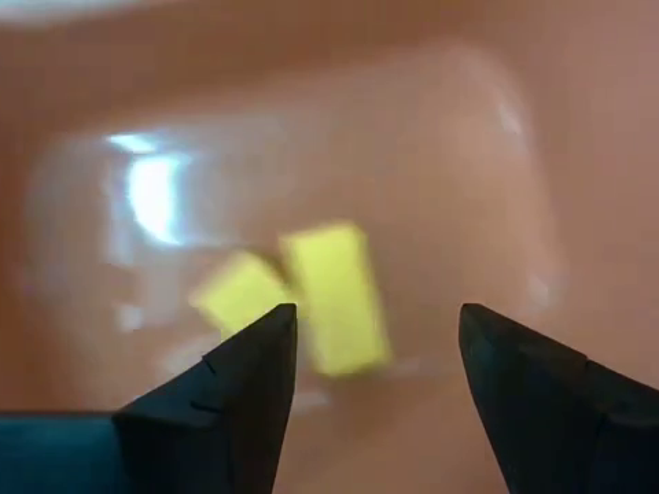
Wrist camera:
Camera-to-point at column 540, row 192 range, in cm?
=> In camera coordinates, the point at column 540, row 192 has a depth of 22.6 centimetres.
Check which of the point at column 504, row 448 and the point at column 418, row 102 is farther from the camera.
=> Checking the point at column 504, row 448 against the point at column 418, row 102, the farther from the camera turns out to be the point at column 418, row 102.
The point at column 186, row 260 closer than 12 centimetres to the lens? Reply YES or NO.
=> NO
Does the camera see the point at column 553, row 449 from a shorter distance than the point at column 240, row 251? Reply YES or NO.
=> YES
What depth would a depth sensor at the camera report for the point at column 652, row 405, in cm?
=> The distance between the lens and the point at column 652, row 405 is 6.1 centimetres.
